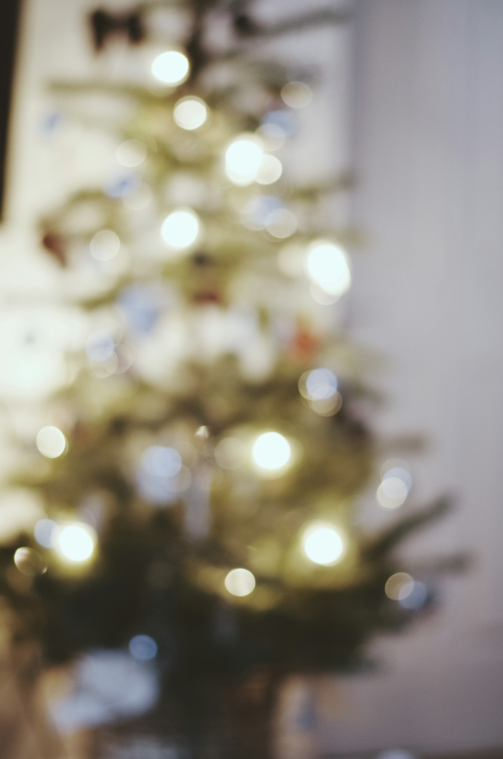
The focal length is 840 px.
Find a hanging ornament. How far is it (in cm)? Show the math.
Location: (114, 27)
Edges: (91, 27), (143, 27)
Size in pixels = 143 - 91 = 52 px
Actual size: about 8.5 cm
Distance = focal length * actual size / size in pixels = 840 * 8.5 / 52 = 137.3 cm
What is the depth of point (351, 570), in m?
1.395
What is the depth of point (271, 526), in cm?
145.6
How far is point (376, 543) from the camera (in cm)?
142.8
